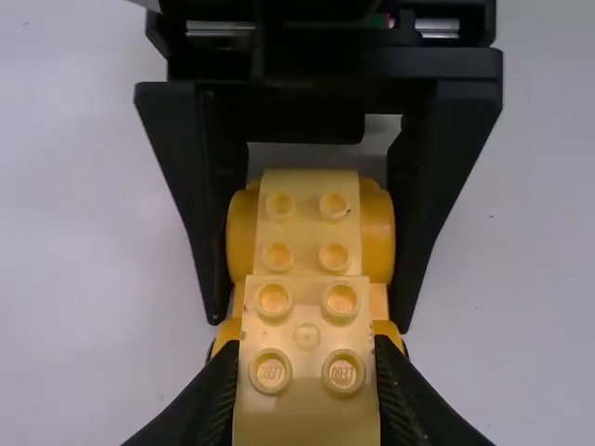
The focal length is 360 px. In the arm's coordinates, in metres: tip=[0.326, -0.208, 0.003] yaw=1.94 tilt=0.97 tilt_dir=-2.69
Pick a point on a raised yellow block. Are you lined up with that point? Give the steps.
Raised yellow block: pixel (307, 409)
Going straight down, the gripper lands at: (307, 358)
Error right in the picture: about 0.002 m
Error up in the picture: about -0.012 m
Picture right, in the arm's axes = (cos(yaw), sin(yaw)) = (cos(1.94), sin(1.94)) = (-0.361, 0.933)
Picture up, in the arm's axes = (-sin(yaw), cos(yaw)) = (-0.933, -0.361)
Move = error right * picture right + error up * picture up = 0.002 * (-0.361, 0.933) + (-0.012) * (-0.933, -0.361) = (0.010, 0.006) m
New position = tip + move = (0.326, -0.208) + (0.010, 0.006) = (0.336, -0.202) m
Distance to move = sqrt(0.010^2 + 0.006^2) = 0.012 m
Lined up (within 0.02 m)? 0.012 < 0.02, so yes
